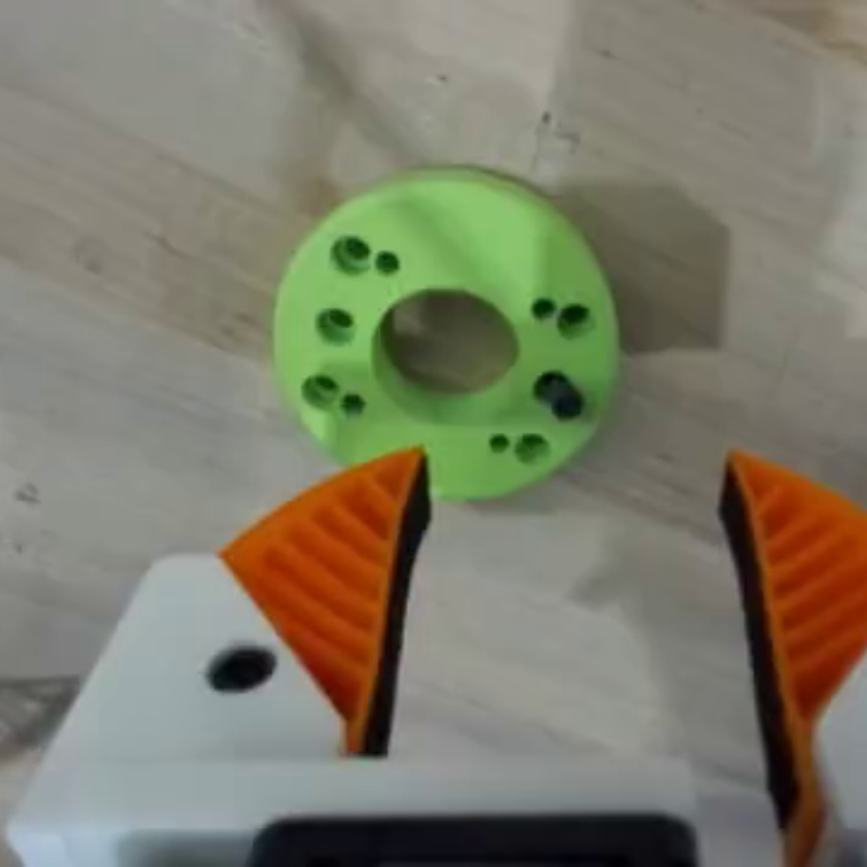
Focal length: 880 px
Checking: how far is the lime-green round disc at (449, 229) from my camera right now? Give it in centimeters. Approximately 21.3 centimeters
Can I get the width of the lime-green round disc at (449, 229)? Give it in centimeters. Approximately 8.8 centimeters
